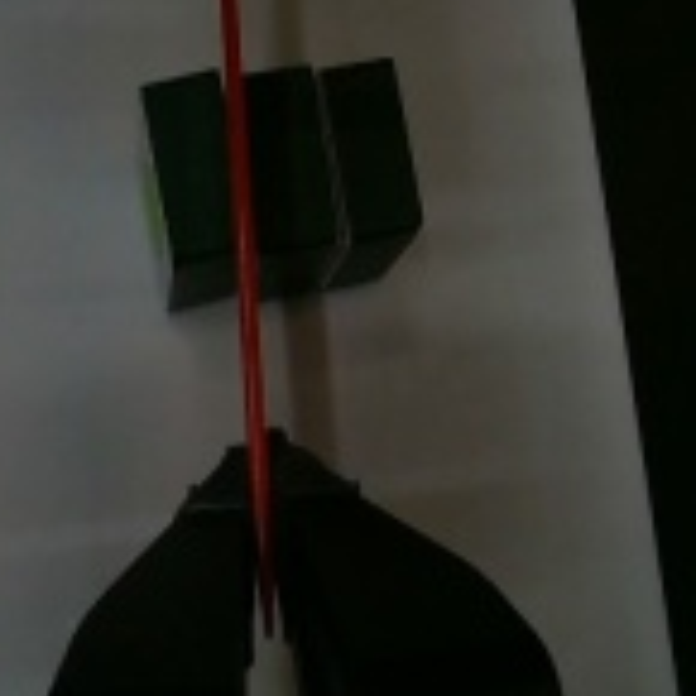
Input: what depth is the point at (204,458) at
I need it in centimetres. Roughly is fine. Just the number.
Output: 19
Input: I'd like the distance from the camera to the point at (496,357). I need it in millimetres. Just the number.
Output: 219
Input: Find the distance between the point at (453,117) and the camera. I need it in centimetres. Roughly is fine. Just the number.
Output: 23
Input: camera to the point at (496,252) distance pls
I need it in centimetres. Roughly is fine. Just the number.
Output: 22
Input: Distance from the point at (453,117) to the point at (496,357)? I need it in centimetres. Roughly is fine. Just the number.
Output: 5
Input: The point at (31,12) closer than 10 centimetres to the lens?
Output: no
